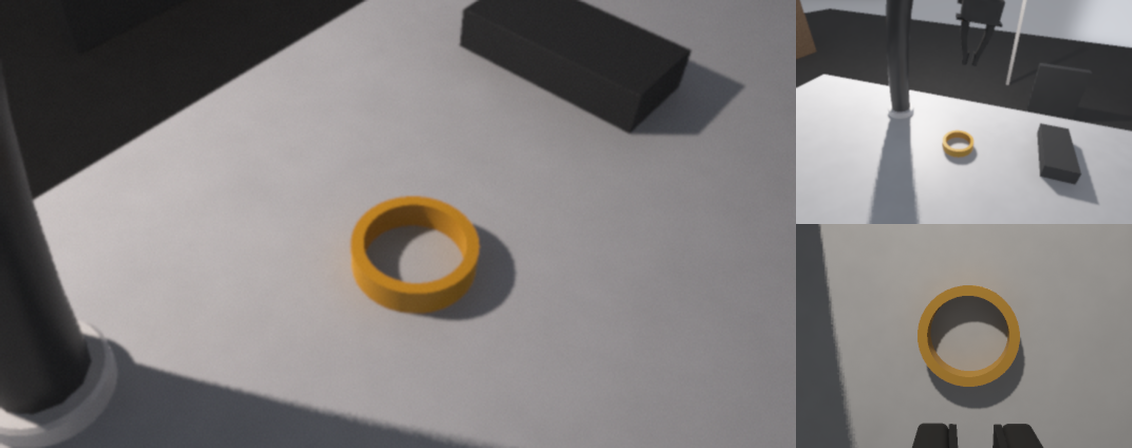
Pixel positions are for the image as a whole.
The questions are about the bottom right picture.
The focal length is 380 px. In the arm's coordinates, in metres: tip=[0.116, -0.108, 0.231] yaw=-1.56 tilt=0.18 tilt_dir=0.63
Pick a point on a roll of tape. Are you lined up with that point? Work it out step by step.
Roll of tape: at (953, 372)
Spot straight below the gripper: (981, 332)
Error right in the picture ≈ -0.025 m
Error up in the picture ≈ -0.037 m
Picture right, in the arm's axes = (cos(yaw), sin(yaw)) = (cos(-1.56), sin(-1.56)) = (0.011, -1.000)
Picture up, in the arm's axes = (-sin(yaw), cos(yaw)) = (1.000, 0.011)
Move = error right × picture right + error up × picture up = -0.025 × (0.011, -1.000) + (-0.037) × (1.000, 0.011) = (-0.037, 0.025) m
Goal = tip + move = (0.116, -0.108) + (-0.037, 0.025) = (0.079, -0.083) m
Length of the move = √((-0.037)² + 0.025²) = 0.045 m
Lined up (within 0.02 m)? 0.045 ≥ 0.02, so no
